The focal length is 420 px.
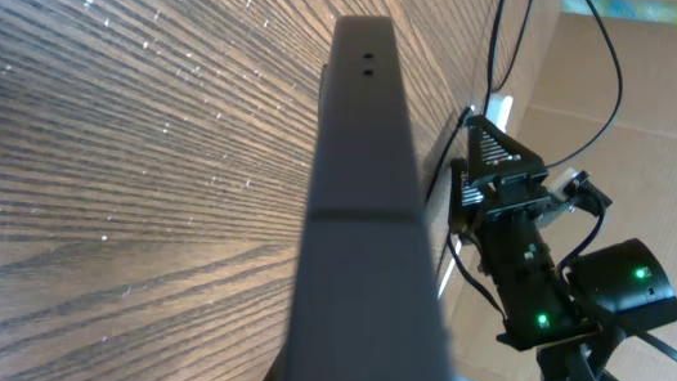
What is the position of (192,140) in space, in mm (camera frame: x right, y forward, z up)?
(-56, 158, 19)

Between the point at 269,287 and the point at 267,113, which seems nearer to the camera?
the point at 267,113

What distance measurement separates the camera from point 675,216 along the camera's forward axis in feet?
2.535

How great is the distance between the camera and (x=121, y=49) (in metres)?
0.123

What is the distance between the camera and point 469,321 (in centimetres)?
91.9

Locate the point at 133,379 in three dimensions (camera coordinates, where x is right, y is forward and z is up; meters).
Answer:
(-0.085, 0.170, -0.078)

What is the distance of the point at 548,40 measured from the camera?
87.6cm

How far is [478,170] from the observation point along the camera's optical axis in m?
0.383

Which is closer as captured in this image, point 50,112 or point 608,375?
point 50,112

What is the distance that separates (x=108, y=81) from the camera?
12.3cm

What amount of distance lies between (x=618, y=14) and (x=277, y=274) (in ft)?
3.089

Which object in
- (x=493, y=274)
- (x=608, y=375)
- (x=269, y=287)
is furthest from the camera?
(x=493, y=274)

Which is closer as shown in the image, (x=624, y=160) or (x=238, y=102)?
(x=238, y=102)

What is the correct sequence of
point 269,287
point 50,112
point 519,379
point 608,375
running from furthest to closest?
1. point 519,379
2. point 608,375
3. point 269,287
4. point 50,112

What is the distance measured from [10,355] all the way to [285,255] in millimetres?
137

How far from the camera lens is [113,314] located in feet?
0.496

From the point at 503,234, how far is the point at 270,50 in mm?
297

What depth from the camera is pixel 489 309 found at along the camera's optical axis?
90.4cm

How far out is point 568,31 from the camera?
89.6 centimetres

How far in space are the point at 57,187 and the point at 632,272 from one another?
39.7 cm

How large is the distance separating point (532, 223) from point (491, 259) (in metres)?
0.051

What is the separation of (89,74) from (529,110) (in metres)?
0.943

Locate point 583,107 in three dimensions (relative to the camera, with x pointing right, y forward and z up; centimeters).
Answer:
(50.5, 86.5, 17.1)
